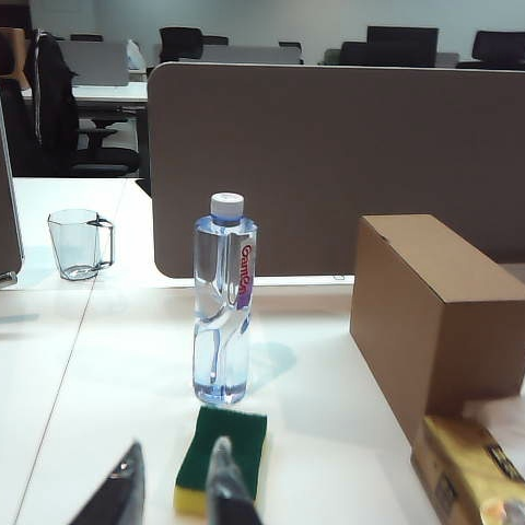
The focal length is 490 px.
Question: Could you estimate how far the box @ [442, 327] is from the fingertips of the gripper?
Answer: About 15.5 inches.

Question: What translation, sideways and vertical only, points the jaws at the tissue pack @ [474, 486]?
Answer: 7.9 inches to the right, then 10.3 inches down.

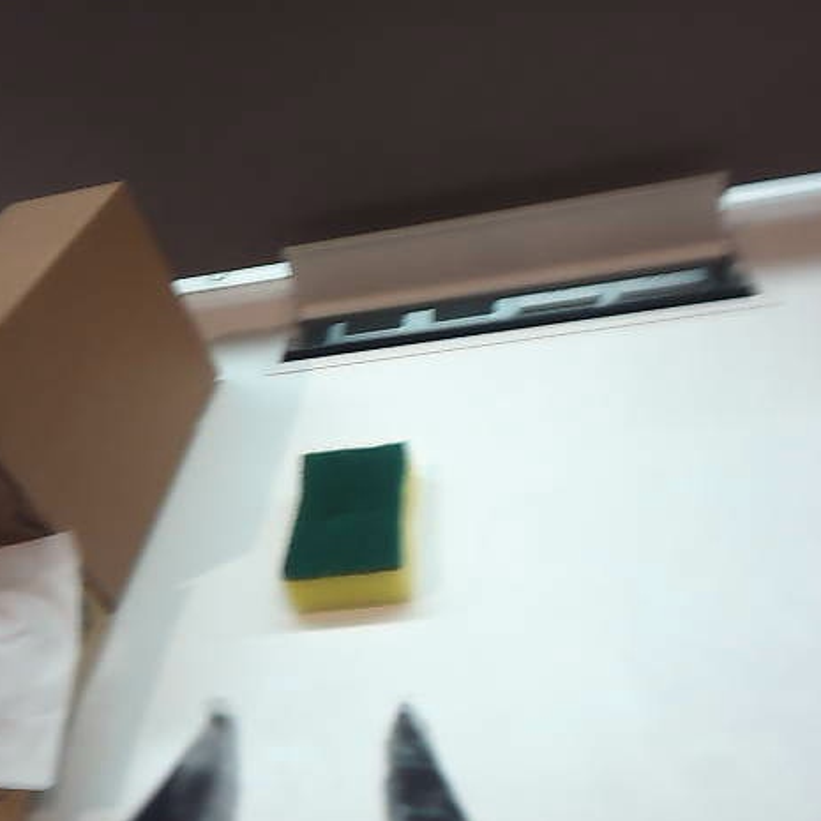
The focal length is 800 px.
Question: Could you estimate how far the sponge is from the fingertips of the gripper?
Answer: About 13.8 inches.

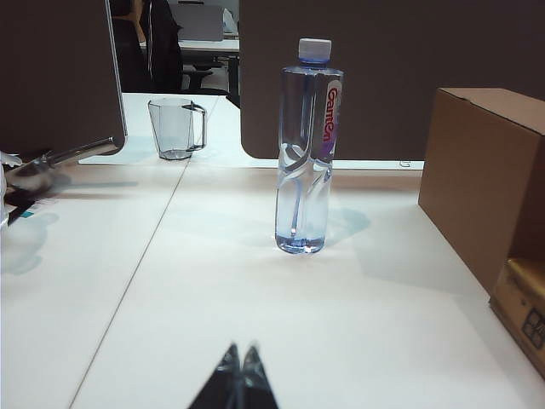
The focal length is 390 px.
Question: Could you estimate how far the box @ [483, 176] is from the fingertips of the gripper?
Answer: About 15.4 inches.

